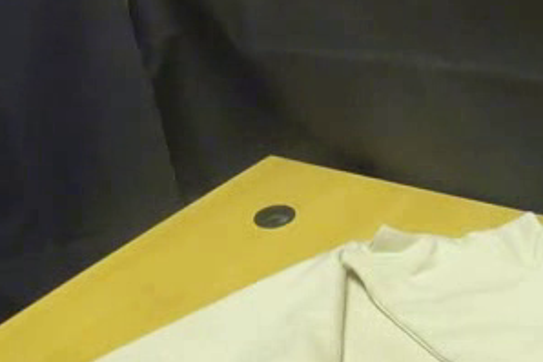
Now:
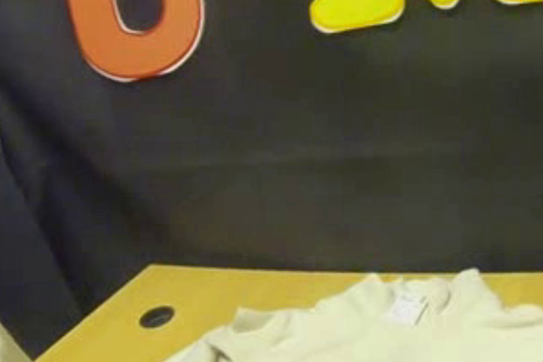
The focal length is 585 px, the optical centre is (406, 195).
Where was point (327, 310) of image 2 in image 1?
[477, 245]
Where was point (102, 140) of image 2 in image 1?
[247, 15]
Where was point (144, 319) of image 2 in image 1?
[259, 216]
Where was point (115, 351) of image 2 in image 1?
[221, 250]
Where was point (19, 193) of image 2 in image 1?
[139, 63]
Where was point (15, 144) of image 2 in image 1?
[146, 10]
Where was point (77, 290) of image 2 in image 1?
[183, 171]
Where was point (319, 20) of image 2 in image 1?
out of view
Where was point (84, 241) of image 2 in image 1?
[201, 118]
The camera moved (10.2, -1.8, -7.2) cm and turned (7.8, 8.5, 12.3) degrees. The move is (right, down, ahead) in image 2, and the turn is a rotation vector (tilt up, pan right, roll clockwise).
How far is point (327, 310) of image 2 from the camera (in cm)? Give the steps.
In image 1: (477, 245)
Lens distortion: too large to triangulate
Estimated depth ~ 69.1 cm
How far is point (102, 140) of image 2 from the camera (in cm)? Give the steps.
In image 1: (247, 15)
Lens distortion: too large to triangulate
Estimated depth ~ 86.7 cm
